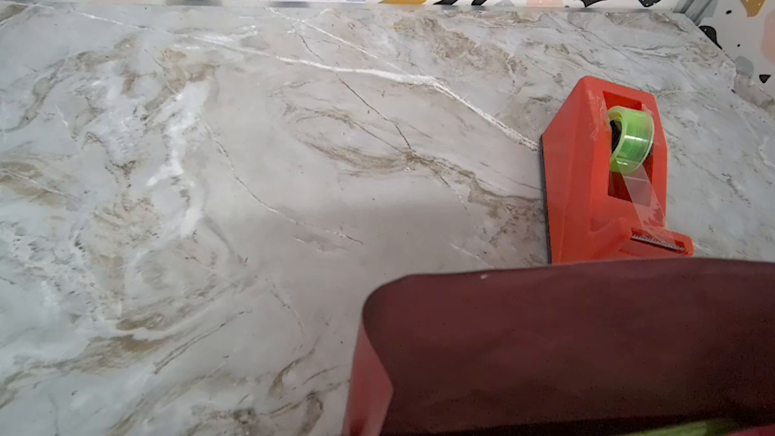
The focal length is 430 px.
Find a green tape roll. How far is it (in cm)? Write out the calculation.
Pixel: (631, 143)
Opposite edges: (630, 109), (630, 172)
Size in pixels = 172 - 109 = 63 px
True size ≈ 4.1 cm
Distance from the camera = focal length · true size / size in pixels = 430 · 4.1 / 63 = 28.0 cm
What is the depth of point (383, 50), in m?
0.42
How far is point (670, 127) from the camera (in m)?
0.43
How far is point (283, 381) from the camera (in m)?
0.23
